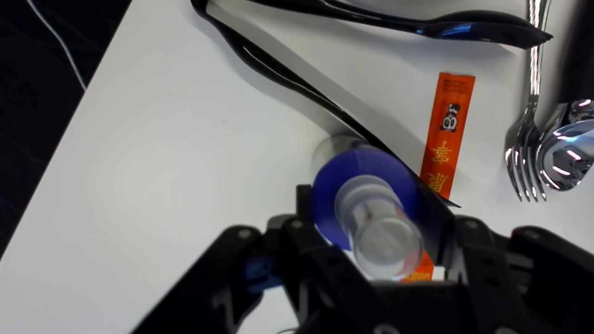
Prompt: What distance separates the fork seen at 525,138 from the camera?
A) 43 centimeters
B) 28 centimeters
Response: B

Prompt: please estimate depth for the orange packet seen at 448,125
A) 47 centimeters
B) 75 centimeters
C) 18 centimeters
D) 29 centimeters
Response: D

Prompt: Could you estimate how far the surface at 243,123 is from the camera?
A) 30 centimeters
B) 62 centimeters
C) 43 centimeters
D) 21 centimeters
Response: A

